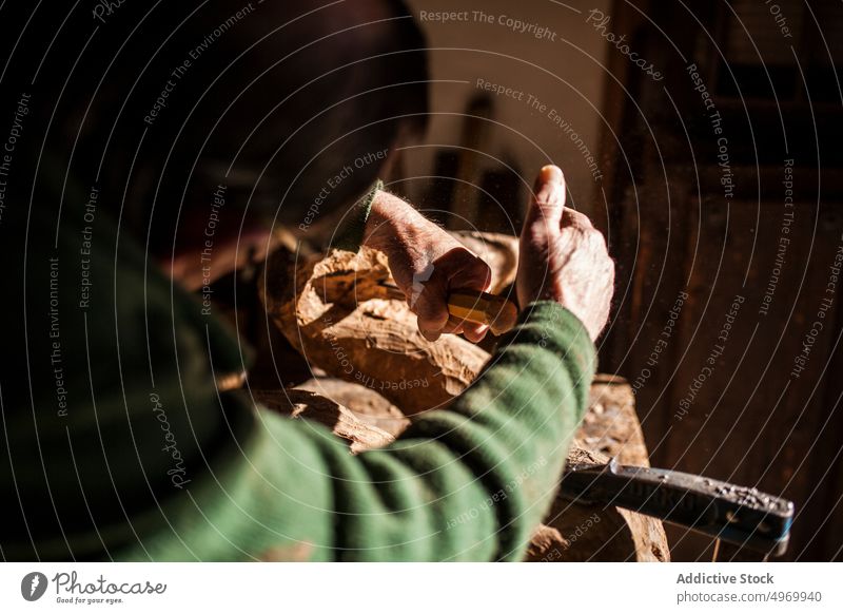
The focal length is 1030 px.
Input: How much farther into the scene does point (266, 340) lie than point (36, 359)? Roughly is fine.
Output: 59 centimetres.
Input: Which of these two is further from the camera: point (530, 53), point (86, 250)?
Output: Point (530, 53).
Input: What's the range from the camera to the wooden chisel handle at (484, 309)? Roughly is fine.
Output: 100 centimetres.
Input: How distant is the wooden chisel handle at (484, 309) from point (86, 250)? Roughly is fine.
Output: 40 centimetres.
